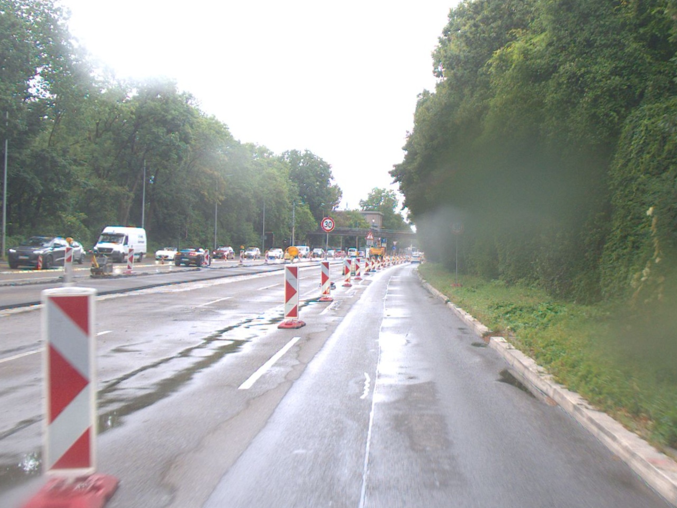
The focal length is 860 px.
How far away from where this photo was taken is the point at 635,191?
719 inches

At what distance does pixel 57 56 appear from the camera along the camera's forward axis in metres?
54.5

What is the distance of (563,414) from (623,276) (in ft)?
35.7

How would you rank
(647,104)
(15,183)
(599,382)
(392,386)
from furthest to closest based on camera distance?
(15,183) > (647,104) > (392,386) > (599,382)

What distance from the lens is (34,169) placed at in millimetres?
59522

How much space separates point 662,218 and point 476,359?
192 inches

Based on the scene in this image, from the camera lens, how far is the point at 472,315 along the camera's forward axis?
19.9 metres

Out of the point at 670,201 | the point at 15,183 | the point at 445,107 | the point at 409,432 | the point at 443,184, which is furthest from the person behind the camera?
the point at 15,183

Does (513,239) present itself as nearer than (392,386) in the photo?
No

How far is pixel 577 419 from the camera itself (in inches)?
314

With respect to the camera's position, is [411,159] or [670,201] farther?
[411,159]

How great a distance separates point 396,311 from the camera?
917 inches

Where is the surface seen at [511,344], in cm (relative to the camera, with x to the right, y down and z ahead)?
(272, 136, 1330)

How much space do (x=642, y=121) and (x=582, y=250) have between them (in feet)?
17.2

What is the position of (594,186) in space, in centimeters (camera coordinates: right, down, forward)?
(613, -153, 2009)

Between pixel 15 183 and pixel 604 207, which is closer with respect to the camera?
pixel 604 207

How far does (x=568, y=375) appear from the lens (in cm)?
945

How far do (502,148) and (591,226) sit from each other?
4002 millimetres

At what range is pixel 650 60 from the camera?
1968cm

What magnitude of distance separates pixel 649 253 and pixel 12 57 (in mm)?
41740

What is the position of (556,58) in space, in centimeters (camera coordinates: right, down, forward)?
(529, -454, 2038)

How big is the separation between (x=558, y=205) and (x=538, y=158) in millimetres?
1355

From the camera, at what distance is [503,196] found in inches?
1403
